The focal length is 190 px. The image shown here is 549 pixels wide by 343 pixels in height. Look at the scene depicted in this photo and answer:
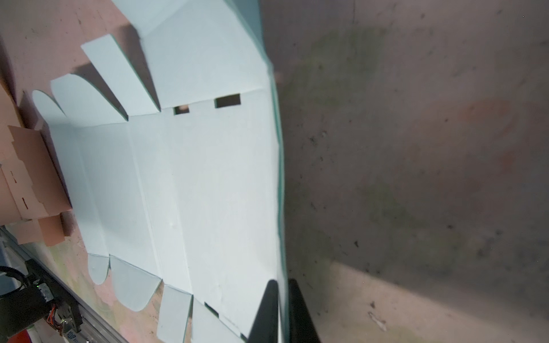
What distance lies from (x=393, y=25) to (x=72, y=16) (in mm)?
235

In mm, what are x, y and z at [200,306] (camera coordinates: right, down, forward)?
(-67, 102, 165)

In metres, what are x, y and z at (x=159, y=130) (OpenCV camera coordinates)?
(-0.083, -0.031, 0.133)

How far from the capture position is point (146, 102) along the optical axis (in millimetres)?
130

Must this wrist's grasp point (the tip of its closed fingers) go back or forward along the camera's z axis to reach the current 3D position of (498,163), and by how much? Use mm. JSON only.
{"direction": "back", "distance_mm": 23}

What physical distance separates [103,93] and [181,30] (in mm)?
106

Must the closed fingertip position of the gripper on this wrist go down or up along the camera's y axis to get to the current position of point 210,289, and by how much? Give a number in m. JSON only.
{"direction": "down", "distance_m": 0.030}

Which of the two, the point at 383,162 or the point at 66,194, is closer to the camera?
the point at 383,162

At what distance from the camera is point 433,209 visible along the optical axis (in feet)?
0.27

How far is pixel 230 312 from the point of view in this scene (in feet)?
0.47

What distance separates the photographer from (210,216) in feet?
0.42

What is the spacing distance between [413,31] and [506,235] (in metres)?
0.08

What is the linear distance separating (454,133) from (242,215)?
0.10 meters

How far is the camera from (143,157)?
150 millimetres

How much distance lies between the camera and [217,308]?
15.3 centimetres

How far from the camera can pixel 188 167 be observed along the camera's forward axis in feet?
0.41

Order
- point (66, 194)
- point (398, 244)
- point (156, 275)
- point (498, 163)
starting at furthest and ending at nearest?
point (66, 194)
point (156, 275)
point (398, 244)
point (498, 163)

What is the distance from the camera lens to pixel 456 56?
69 mm

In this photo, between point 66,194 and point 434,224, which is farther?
point 66,194

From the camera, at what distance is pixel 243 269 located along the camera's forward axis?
0.413 ft

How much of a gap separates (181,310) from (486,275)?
0.22 meters

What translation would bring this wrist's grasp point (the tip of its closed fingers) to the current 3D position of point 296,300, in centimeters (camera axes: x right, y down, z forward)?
(0.8, -0.5, -1.6)

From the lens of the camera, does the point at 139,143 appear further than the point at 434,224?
Yes

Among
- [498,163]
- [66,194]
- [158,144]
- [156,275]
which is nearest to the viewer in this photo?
[498,163]

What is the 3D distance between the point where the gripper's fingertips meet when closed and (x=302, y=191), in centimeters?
4.8

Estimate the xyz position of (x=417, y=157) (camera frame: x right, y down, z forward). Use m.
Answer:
(0.058, -0.009, 0.081)

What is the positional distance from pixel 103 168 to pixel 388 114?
236mm
